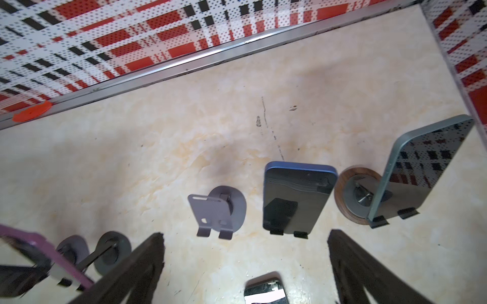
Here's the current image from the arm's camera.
[request] how far r the fingers from the grey phone stand located at (219, 209)
[reply] About 0.16 m.
